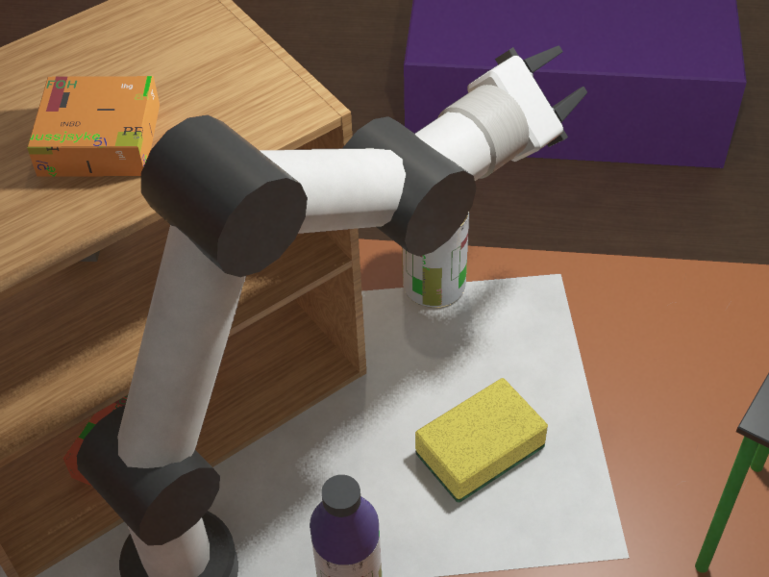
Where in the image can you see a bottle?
(345, 532)

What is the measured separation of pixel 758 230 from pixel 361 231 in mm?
776

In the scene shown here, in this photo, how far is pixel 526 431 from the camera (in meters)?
1.113

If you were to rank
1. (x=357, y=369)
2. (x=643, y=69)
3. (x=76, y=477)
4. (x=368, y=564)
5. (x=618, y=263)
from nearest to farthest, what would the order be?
1. (x=368, y=564)
2. (x=76, y=477)
3. (x=357, y=369)
4. (x=618, y=263)
5. (x=643, y=69)

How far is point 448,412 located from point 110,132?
424mm

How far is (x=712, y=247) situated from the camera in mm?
2346

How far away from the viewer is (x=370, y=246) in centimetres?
131.0

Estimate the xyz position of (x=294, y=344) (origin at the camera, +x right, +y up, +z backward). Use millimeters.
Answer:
(-90, -56, -1218)

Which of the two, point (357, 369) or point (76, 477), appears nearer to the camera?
point (76, 477)

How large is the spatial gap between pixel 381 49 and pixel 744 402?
1734mm

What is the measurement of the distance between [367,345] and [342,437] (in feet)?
0.361

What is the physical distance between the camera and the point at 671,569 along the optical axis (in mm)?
1065

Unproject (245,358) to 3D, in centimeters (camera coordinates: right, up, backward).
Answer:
(-13.8, -6.9, -120.9)

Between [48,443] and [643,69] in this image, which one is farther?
[643,69]

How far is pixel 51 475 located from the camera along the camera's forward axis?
3.706 ft

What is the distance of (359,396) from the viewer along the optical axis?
118.7cm

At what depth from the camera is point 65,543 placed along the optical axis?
1.085 meters

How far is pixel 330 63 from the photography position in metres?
2.714
